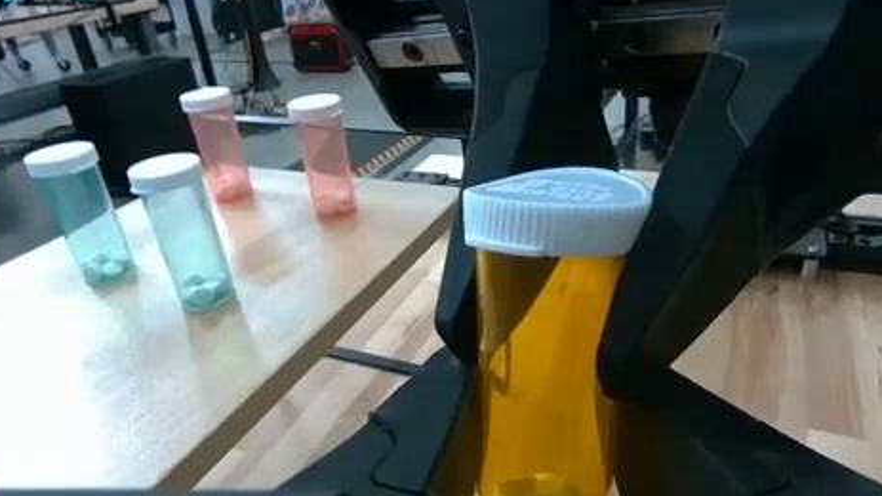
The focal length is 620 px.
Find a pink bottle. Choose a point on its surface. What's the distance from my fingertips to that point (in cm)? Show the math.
Where the fingertips would meet: at (552, 372), depth ≈ 11.0 cm
Pink bottle: at (315, 109), depth ≈ 30.7 cm
Ahead = object depth - fingertip depth = 30.7 - 11.0 = 19.7 cm
Right of the fingertips ≈ -10.0 cm
Down from the fingertips ≈ -9.6 cm
Total distance = √(ahead² + right² + down²) = √(19.7² + (-10.0)² + (-9.6)²) = 24.1 cm
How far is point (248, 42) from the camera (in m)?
3.778
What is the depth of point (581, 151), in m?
0.129
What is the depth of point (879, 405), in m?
0.386
